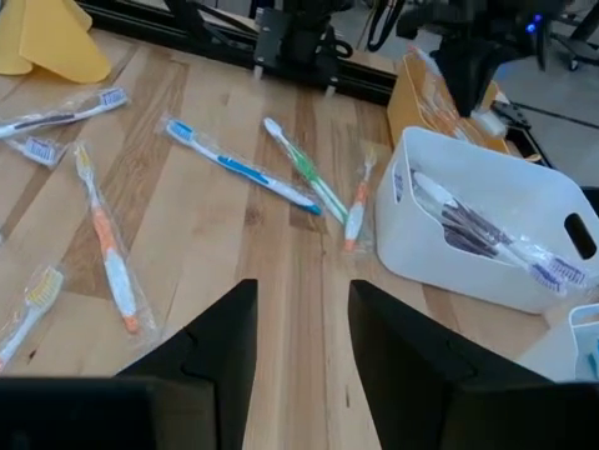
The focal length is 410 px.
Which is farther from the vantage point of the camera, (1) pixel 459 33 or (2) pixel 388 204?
(1) pixel 459 33

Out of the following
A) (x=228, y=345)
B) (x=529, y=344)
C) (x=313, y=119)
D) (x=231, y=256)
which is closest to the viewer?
(x=228, y=345)

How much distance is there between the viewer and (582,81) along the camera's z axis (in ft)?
13.33

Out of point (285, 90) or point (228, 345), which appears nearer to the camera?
point (228, 345)

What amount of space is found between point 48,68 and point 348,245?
36.6cm

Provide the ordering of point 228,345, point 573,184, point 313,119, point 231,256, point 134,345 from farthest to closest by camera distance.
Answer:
point 313,119, point 573,184, point 231,256, point 134,345, point 228,345

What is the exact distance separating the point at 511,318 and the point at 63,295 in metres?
0.39

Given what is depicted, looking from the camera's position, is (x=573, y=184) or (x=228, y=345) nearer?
(x=228, y=345)

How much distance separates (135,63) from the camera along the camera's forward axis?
19.75 inches

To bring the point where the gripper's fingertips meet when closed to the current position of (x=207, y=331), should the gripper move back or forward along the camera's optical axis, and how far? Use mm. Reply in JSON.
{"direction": "back", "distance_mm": 37}

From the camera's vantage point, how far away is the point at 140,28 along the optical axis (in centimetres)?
53.5

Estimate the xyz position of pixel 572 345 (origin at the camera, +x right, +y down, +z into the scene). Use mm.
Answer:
(189, 84, 298)

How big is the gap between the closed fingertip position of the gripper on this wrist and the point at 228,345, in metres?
0.04

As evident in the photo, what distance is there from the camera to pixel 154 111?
0.45m

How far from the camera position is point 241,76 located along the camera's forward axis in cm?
55.6

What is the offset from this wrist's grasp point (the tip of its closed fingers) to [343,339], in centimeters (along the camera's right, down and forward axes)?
(3.4, 7.2, 21.7)

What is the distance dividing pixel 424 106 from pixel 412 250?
0.835 ft

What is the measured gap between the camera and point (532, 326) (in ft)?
1.31

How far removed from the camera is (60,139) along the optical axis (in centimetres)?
37.3

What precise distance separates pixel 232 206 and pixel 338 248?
109mm

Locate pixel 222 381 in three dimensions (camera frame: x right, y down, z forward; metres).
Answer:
(-0.012, 0.024, 0.062)

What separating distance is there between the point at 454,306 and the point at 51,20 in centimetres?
50.1

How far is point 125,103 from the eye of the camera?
0.44 m

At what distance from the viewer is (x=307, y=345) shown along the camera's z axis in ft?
1.02

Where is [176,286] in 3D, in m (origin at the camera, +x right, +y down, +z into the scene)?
(-0.096, 0.048, 0.309)

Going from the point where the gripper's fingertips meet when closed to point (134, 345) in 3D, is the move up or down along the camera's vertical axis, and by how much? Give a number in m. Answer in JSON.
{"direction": "down", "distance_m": 0.064}

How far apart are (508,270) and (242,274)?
228mm
